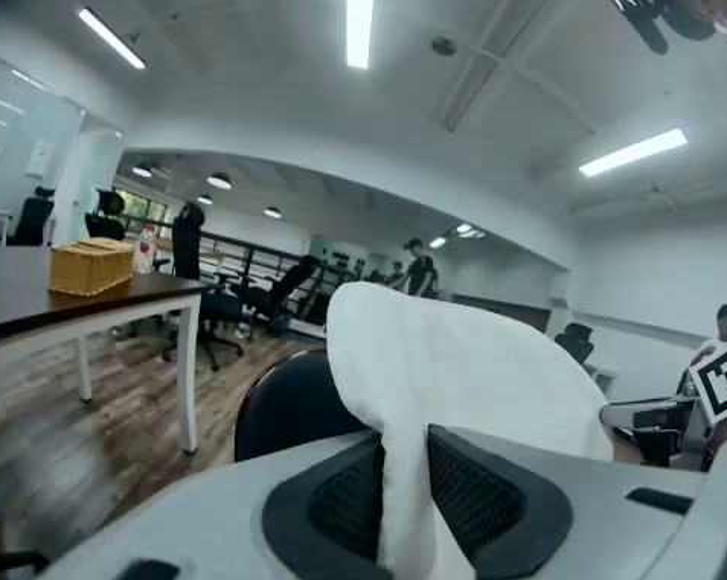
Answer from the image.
Prompt: Is pixel (323, 375) farther from the camera than pixel (354, 140)? Answer yes or no.
Response: No.

Prompt: How far from the camera would you say pixel (493, 256) is in metres? Roughly is fine. Digits only.
Response: 5.3

Prompt: Depth of pixel (491, 256) from the viewer in metres? Roughly is fine. Digits only.
Response: 5.3

Prompt: farther from camera: pixel (351, 251) or pixel (575, 163)?
Response: pixel (351, 251)

Prompt: Pixel (340, 212) is how far from the camera in metres? Roughly is fine. Digits only.
Response: 5.1

Prompt: Length of the straight line joining pixel (491, 256) and pixel (340, 212) in metres? Roughly is fine. Digits only.
Response: 3.8

Prompt: What's the straight distance from pixel (575, 163) over to pixel (354, 140) in metres? Roughly is fine. Digits only.
Response: 2.8

